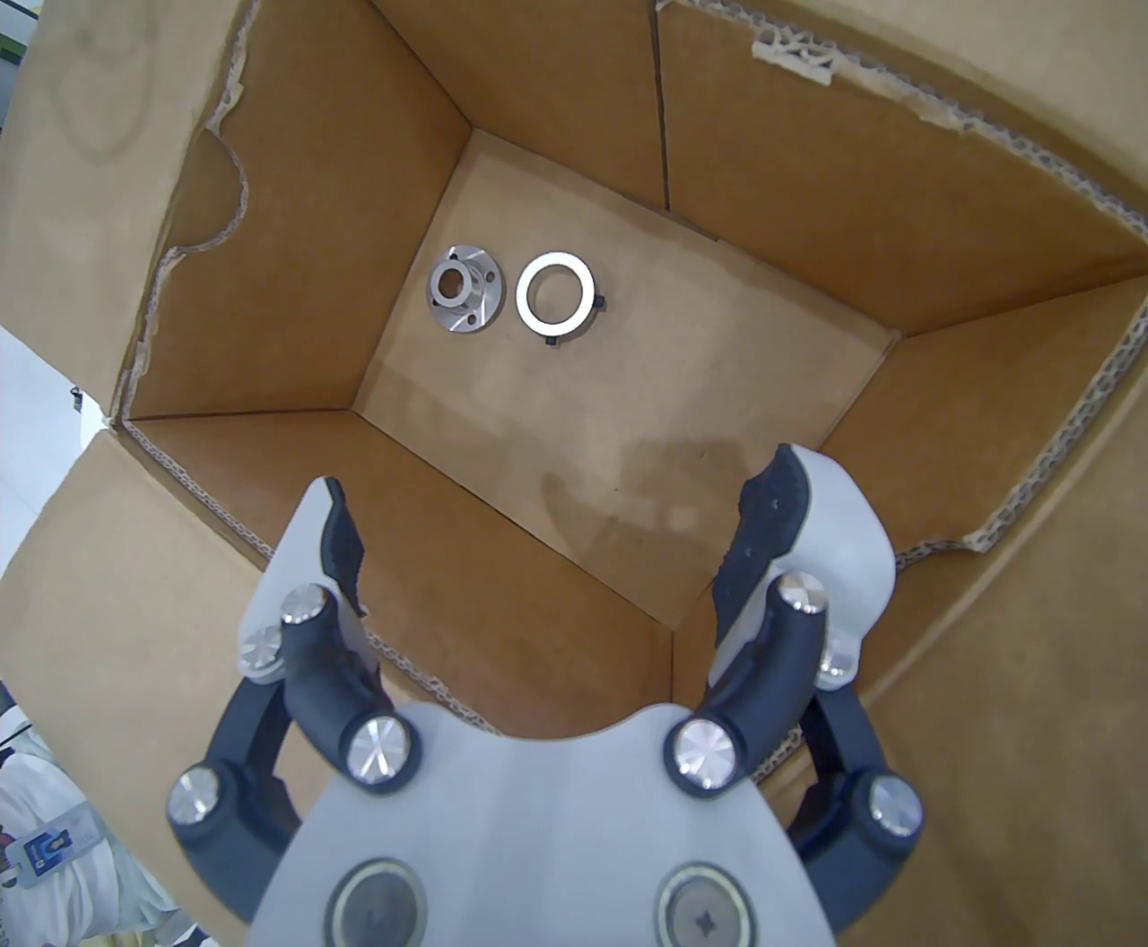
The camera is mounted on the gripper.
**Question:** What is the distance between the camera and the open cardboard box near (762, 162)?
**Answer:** About 15.6 centimetres from the camera.

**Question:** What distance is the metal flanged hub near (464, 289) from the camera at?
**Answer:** The metal flanged hub near (464, 289) sits about 27.2 centimetres away.

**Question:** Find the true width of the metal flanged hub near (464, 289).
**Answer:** I'd estimate 4.9 centimetres.

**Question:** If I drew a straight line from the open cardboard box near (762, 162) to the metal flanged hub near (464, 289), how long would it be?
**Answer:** It's about 18.1 centimetres.

